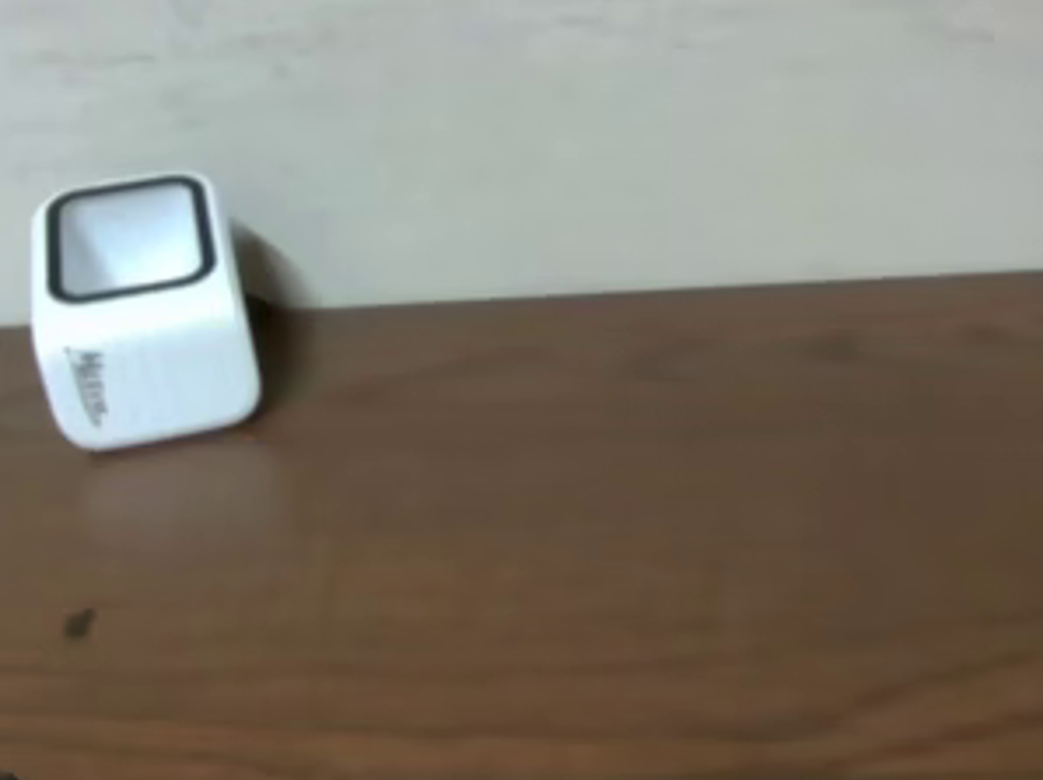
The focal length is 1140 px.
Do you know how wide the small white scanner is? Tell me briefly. roughly 85 mm
